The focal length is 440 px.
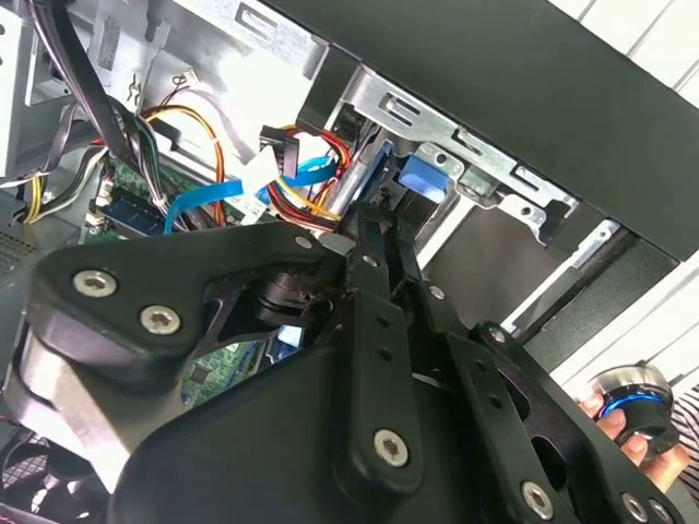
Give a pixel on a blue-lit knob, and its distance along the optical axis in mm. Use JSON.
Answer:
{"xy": [629, 399], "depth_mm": 371}

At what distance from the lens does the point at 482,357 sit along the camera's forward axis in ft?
0.318

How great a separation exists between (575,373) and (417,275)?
34.2 cm

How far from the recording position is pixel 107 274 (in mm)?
72

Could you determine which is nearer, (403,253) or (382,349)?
(382,349)

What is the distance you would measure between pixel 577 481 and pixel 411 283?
0.066 metres

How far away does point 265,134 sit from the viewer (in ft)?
0.531

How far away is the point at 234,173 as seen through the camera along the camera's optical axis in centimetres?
32.5

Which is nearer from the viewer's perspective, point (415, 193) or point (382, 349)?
point (382, 349)

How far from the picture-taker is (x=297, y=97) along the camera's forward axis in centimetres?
29.5

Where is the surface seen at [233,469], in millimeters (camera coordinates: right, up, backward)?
(-15, -28, -57)

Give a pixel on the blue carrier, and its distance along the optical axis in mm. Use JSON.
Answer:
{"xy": [421, 180], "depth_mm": 146}

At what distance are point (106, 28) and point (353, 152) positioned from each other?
0.148 metres

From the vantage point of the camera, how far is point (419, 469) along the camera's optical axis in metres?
0.062

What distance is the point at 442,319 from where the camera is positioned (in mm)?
116

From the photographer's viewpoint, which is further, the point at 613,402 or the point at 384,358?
the point at 613,402

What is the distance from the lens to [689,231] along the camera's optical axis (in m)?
0.134

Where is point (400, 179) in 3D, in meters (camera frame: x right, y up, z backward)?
(0.018, 0.028, -0.149)

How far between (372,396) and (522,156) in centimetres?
9.2
